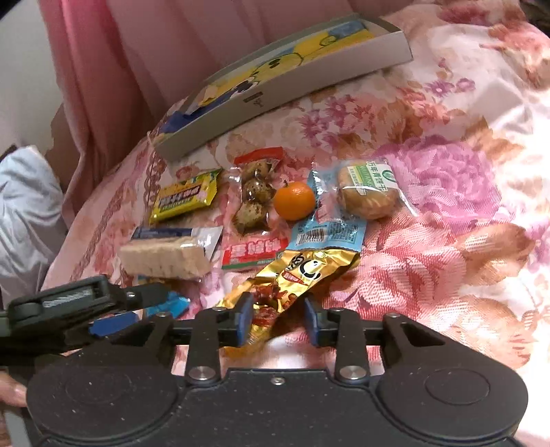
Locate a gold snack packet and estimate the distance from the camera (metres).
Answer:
[303, 272], 0.146 metres

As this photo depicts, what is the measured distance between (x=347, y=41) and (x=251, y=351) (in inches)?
17.31

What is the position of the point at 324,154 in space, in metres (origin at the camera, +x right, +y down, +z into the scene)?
(0.048, -0.087, 0.257)

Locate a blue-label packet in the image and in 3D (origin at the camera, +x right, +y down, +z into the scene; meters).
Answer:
(327, 234), at (0.038, -0.003, 0.199)

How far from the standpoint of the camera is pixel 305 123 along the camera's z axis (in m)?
0.26

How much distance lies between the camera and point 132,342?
0.07m

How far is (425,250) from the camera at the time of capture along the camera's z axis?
0.15 m

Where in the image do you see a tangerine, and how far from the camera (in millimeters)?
(295, 200), 219 millimeters

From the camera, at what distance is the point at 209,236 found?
0.849ft

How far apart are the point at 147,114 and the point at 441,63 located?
743 mm

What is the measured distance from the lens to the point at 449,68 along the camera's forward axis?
0.19 metres

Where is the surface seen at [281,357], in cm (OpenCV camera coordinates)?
(0.2, 7.1, 14.2)

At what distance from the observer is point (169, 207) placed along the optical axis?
0.30 m

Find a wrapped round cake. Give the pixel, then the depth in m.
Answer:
(368,191), 0.178 m

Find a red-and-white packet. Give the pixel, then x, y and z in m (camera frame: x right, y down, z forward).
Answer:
[254, 254], at (-0.020, 0.015, 0.225)

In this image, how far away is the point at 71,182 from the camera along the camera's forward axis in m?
0.49

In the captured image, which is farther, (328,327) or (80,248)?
(80,248)

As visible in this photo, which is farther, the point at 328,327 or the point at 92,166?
the point at 92,166

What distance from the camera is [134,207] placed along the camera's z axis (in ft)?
1.25

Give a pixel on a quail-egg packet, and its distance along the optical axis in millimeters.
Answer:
(256,193), 252 millimeters

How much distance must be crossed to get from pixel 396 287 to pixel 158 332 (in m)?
0.13

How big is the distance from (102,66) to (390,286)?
763 millimetres
